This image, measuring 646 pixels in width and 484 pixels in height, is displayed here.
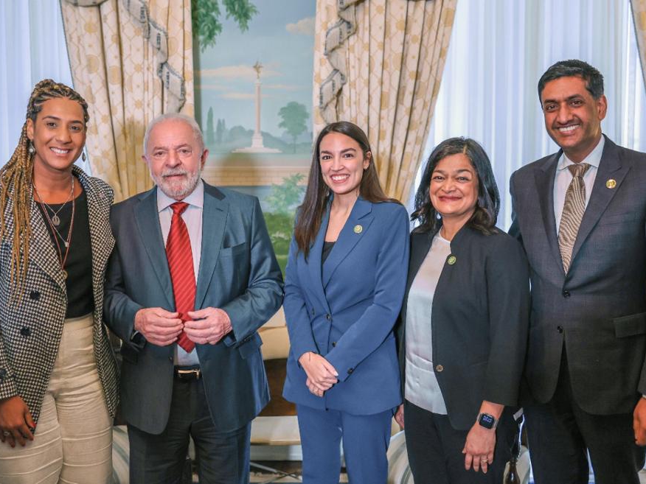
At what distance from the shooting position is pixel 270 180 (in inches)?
134

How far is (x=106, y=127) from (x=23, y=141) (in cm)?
133

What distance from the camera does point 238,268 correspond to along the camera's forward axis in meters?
2.05

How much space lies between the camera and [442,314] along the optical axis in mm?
1784

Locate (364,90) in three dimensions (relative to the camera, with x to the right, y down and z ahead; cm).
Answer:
(23, -84, 319)

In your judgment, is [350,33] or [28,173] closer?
[28,173]

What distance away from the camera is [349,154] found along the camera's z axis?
6.59ft

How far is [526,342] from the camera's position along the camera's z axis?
184 centimetres

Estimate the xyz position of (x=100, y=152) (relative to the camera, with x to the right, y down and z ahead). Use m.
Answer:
(-1.26, -0.51, 3.24)

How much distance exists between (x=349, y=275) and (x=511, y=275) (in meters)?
0.52

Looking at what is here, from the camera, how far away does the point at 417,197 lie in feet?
6.79

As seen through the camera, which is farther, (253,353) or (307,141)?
(307,141)

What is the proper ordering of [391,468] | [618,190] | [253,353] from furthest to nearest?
1. [391,468]
2. [253,353]
3. [618,190]

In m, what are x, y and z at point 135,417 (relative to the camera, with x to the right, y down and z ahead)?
(-0.65, 0.61, 1.97)

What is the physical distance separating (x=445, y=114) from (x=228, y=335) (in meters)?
2.05

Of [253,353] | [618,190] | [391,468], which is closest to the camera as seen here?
[618,190]

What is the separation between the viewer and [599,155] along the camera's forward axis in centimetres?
189

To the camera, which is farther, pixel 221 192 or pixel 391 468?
pixel 391 468

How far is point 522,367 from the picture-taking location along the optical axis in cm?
175

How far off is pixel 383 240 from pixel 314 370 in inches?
19.5

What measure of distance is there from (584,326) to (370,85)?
1.90 m

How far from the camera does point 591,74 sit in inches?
74.2

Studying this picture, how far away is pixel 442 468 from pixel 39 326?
53.9 inches
